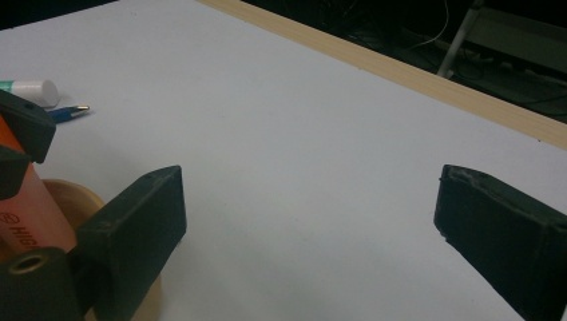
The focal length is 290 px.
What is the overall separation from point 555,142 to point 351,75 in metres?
0.235

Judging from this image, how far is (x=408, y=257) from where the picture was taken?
7.80 inches

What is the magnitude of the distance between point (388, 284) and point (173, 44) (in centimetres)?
37.1

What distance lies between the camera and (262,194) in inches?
8.97

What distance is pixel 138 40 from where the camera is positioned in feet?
1.262

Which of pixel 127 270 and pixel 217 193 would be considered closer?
pixel 127 270

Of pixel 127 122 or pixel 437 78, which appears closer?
pixel 127 122

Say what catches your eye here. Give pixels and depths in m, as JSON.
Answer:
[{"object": "cup", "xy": [82, 201], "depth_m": 0.134}, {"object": "highlighter", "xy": [32, 206], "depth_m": 0.099}]

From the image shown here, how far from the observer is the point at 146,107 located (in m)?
0.293

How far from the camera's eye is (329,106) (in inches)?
12.14

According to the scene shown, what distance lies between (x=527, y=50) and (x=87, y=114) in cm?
165.0

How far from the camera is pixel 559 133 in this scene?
1.082 ft

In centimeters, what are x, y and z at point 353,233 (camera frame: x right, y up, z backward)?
(5.1, -5.3, -20.9)

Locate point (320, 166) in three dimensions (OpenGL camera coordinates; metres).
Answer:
(0.032, -0.006, -0.251)

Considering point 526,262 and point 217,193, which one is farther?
point 217,193

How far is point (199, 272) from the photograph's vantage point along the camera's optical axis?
0.608ft

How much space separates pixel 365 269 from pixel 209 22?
40.7cm

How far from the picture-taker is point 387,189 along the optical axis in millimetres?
237
